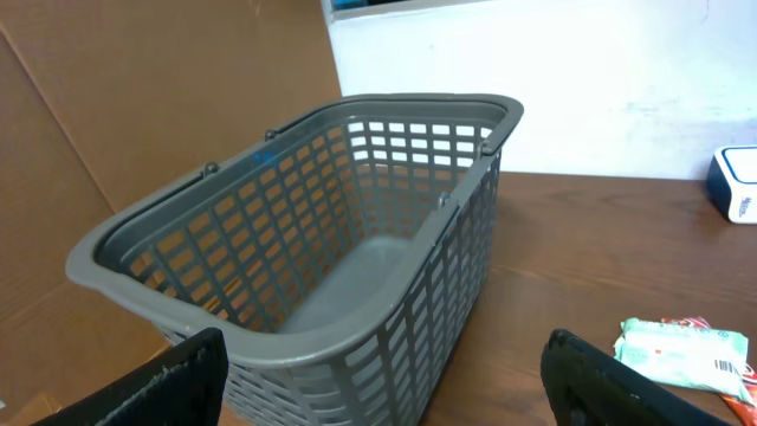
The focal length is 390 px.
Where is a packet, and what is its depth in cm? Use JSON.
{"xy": [681, 355], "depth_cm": 41.3}
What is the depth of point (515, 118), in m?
0.413
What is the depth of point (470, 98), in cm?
50.3
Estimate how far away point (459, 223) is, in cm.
34.0
